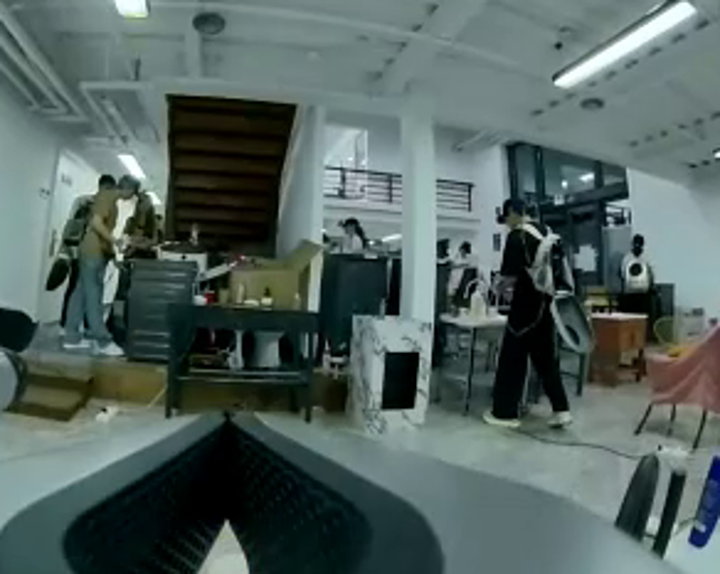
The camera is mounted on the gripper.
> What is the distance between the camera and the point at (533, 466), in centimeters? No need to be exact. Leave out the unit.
225
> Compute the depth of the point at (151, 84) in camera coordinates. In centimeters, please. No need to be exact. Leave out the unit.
236
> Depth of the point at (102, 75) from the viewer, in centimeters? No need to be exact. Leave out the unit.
246
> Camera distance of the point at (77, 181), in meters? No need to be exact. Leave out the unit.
3.43
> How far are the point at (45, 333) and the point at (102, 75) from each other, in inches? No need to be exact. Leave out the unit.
101
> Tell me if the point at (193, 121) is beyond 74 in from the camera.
yes
